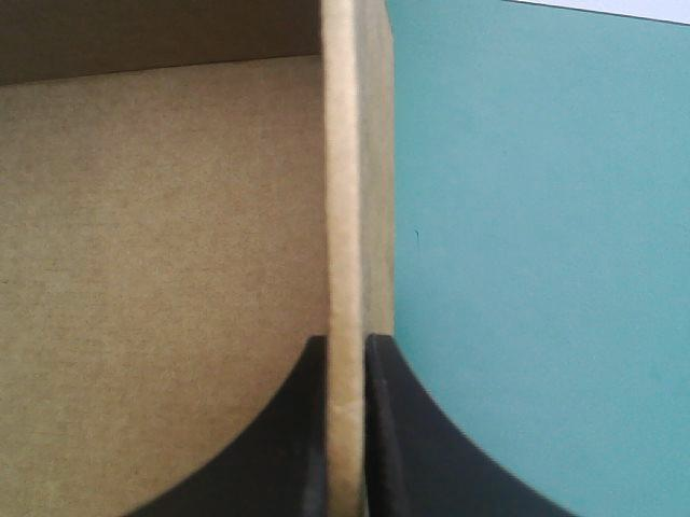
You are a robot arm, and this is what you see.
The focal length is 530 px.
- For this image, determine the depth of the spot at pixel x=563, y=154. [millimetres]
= 387
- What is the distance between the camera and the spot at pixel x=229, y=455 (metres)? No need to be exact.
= 0.07
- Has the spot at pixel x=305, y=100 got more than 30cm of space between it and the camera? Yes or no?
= No
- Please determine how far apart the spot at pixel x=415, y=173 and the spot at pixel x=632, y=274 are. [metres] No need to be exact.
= 0.16
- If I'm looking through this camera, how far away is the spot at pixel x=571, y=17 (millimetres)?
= 429
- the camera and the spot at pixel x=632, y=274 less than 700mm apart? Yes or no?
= Yes
